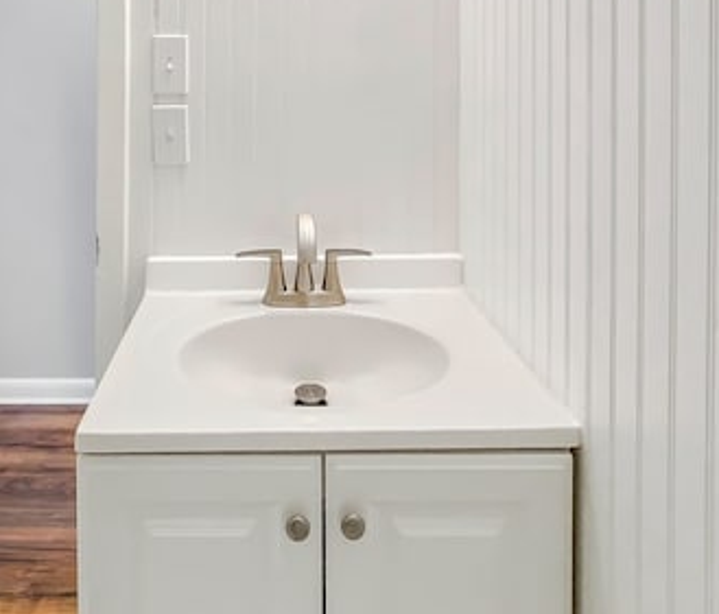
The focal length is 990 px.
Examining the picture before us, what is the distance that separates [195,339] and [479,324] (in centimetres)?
47

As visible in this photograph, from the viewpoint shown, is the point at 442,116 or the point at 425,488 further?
the point at 442,116

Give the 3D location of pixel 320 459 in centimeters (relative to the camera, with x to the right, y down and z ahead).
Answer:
(-5, 18, 118)

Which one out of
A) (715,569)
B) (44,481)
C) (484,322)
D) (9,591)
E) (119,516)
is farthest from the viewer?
(44,481)

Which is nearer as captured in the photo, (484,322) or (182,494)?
(182,494)

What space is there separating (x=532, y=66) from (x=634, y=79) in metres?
0.40

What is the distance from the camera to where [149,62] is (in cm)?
180

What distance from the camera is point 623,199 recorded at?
1.01m

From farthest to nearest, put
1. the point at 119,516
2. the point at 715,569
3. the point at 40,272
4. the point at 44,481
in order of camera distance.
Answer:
the point at 40,272, the point at 44,481, the point at 119,516, the point at 715,569

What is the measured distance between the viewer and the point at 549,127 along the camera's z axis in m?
1.28

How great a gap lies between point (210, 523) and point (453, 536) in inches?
11.2

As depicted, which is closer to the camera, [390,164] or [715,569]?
[715,569]

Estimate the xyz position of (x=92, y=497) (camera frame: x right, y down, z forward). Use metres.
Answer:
(-0.31, 0.22, 1.15)

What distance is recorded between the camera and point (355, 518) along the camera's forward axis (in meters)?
1.18

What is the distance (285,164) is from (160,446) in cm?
84

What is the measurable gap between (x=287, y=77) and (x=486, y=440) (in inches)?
36.2

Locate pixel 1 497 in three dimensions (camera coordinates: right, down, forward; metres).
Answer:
(-1.04, 0.55, 2.86)

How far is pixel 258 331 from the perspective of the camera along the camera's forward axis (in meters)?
1.68

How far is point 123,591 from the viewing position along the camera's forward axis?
116cm

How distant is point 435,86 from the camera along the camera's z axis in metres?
1.87

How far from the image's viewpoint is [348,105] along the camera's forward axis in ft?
6.12

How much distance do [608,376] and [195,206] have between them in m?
1.00

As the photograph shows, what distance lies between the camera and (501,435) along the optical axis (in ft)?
3.92
